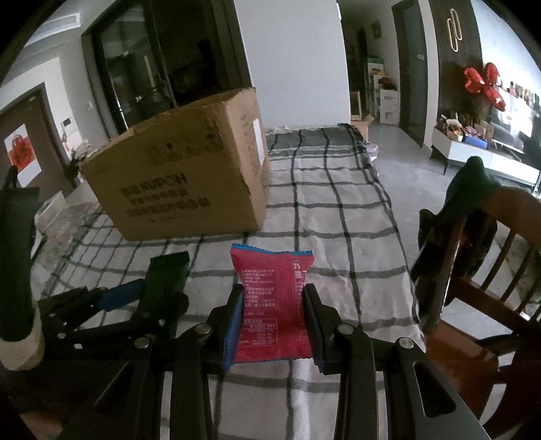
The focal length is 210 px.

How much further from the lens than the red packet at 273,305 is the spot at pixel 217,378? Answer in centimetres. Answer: The range offset of the spot at pixel 217,378 beyond the red packet at 273,305 is 2.2 cm.
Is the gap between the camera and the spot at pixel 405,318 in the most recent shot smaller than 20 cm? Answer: Yes
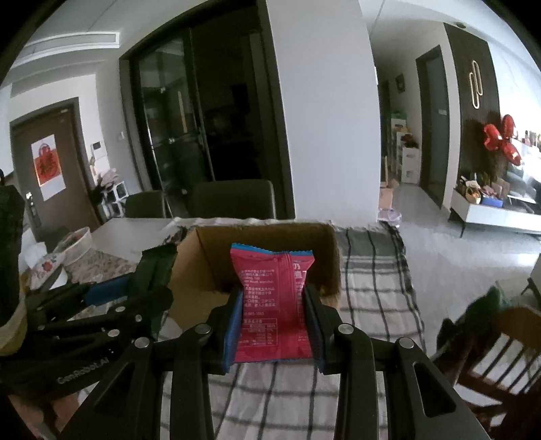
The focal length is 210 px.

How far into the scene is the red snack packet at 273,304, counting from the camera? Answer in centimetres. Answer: The z-distance from the camera to the red snack packet at 273,304 is 11.1 cm.
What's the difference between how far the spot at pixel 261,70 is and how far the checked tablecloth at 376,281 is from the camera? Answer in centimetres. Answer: Seen from the camera, the spot at pixel 261,70 lies further off than the checked tablecloth at 376,281 by about 73.6 cm.
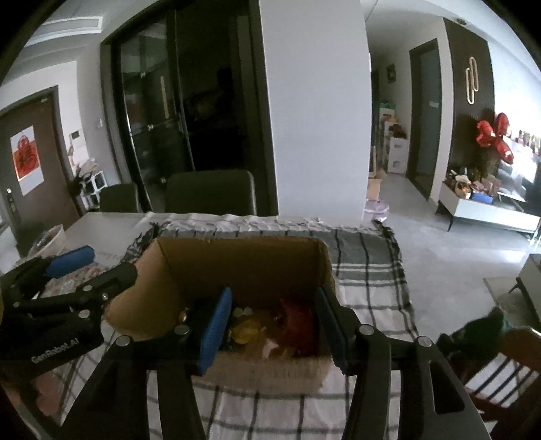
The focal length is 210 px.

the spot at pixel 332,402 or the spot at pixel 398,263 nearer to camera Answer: Of the two, the spot at pixel 332,402 and the spot at pixel 398,263, the one nearest the camera is the spot at pixel 332,402.
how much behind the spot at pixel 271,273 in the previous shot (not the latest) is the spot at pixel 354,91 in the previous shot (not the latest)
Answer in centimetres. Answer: The additional distance from the camera to the spot at pixel 354,91 in the previous shot (not the latest), beyond the spot at pixel 271,273 in the previous shot (not the latest), is 82.5 cm.
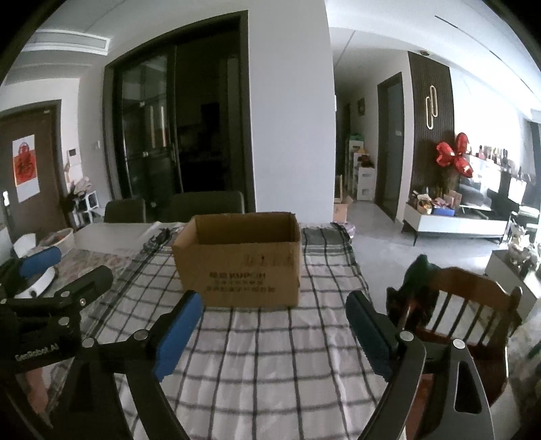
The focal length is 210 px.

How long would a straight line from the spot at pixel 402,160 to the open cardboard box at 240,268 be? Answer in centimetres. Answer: The straight-line distance between the spot at pixel 402,160 and the open cardboard box at 240,268 is 268.0 cm.
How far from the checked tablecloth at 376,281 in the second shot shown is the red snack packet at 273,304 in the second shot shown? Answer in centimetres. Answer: As the crow flies, the red snack packet at 273,304 in the second shot shown to the checked tablecloth at 376,281 in the second shot shown is 34.1 cm.
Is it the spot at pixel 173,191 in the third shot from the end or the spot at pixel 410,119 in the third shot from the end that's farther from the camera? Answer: Between the spot at pixel 173,191 in the third shot from the end and the spot at pixel 410,119 in the third shot from the end, the more distant from the lens is the spot at pixel 410,119 in the third shot from the end.
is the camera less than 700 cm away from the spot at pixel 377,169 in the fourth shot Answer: Yes
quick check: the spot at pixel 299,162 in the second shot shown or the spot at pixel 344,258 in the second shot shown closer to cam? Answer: Depth-wise, of the spot at pixel 299,162 in the second shot shown and the spot at pixel 344,258 in the second shot shown, the nearer is the spot at pixel 344,258 in the second shot shown.
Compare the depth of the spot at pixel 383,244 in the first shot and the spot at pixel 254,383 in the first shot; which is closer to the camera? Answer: The nearer to the camera, of the spot at pixel 383,244 in the first shot and the spot at pixel 254,383 in the first shot, is the spot at pixel 254,383 in the first shot.
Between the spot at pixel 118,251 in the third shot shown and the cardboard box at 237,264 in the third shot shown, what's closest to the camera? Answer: Between the spot at pixel 118,251 in the third shot shown and the cardboard box at 237,264 in the third shot shown, the one closer to the camera is the cardboard box at 237,264 in the third shot shown.
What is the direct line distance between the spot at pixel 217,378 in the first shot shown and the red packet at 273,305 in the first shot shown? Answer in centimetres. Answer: The 3D distance between the spot at pixel 217,378 in the first shot shown and the red packet at 273,305 in the first shot shown comes to 9.0 cm.
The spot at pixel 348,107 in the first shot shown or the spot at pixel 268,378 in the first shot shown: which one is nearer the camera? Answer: Depth-wise, of the spot at pixel 348,107 in the first shot shown and the spot at pixel 268,378 in the first shot shown, the nearer is the spot at pixel 268,378 in the first shot shown.
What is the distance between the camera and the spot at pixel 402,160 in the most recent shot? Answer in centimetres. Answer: The range from the camera to the spot at pixel 402,160 in the most recent shot is 217.6 cm.
